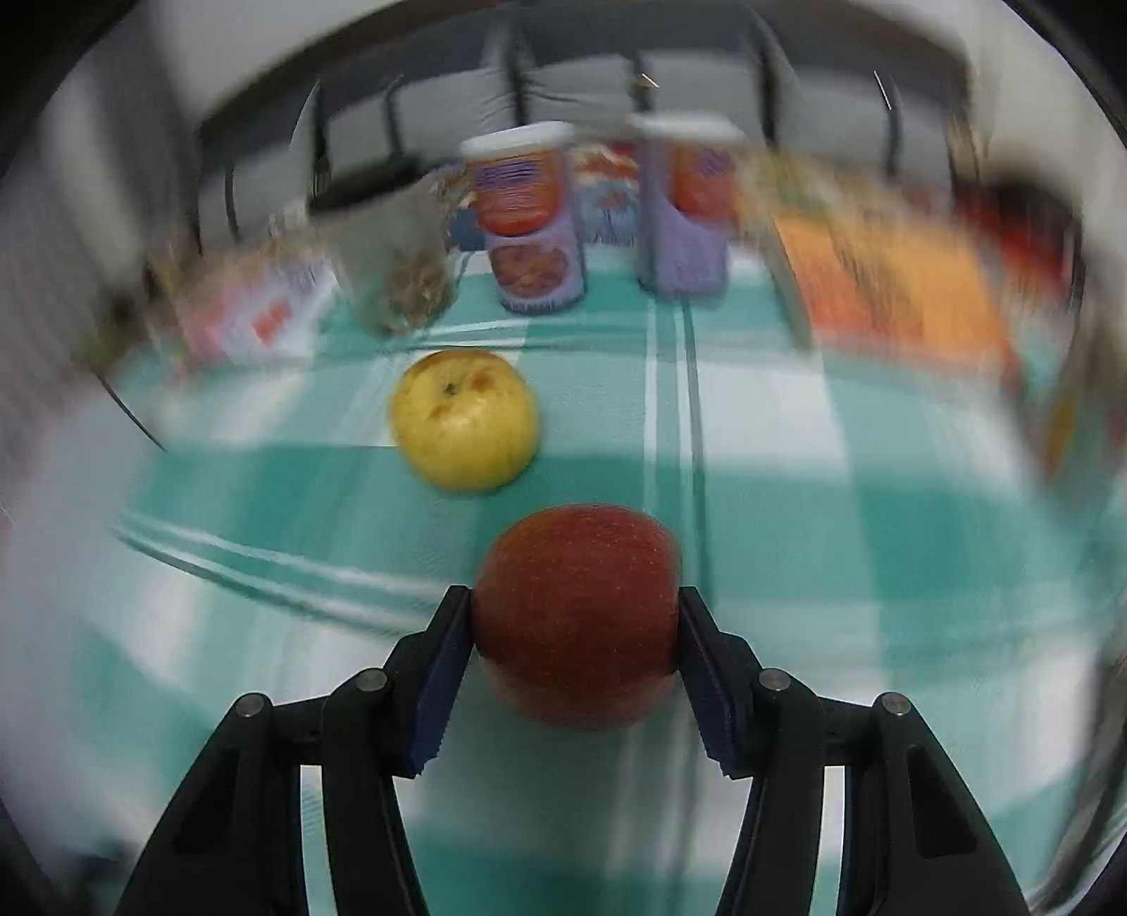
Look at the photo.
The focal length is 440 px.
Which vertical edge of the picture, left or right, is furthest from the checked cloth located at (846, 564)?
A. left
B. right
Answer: A
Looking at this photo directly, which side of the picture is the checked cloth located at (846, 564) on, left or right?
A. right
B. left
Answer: A
